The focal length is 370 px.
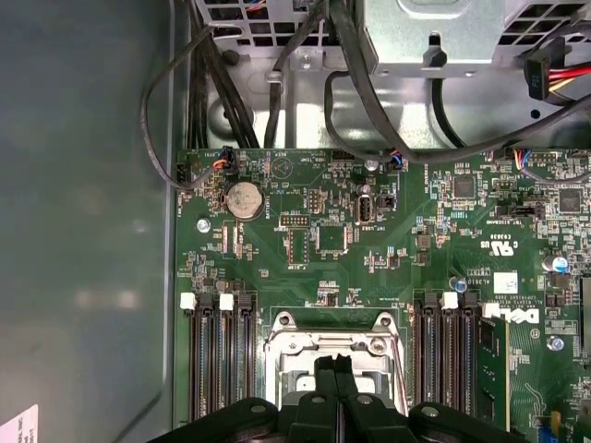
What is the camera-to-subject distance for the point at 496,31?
124mm

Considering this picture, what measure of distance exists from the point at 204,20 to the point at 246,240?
119 millimetres

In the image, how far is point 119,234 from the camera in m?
0.154

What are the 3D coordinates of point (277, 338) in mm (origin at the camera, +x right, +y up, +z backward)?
(-9, -60, -200)

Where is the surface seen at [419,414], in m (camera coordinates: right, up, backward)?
(0.035, -0.052, -0.102)

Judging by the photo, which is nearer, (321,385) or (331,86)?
(321,385)

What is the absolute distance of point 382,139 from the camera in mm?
219

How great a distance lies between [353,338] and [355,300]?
0.80 inches

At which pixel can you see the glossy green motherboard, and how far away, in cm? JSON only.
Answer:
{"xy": [314, 250], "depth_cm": 20.5}

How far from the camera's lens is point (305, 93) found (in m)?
0.223

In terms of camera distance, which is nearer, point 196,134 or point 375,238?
point 375,238

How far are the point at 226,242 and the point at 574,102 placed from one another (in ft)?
0.641

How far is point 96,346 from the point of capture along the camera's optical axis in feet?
0.444

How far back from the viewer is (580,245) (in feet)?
0.655

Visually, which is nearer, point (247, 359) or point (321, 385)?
point (321, 385)

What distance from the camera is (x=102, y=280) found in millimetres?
140

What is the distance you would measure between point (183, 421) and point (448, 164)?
205 mm

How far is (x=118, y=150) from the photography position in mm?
152
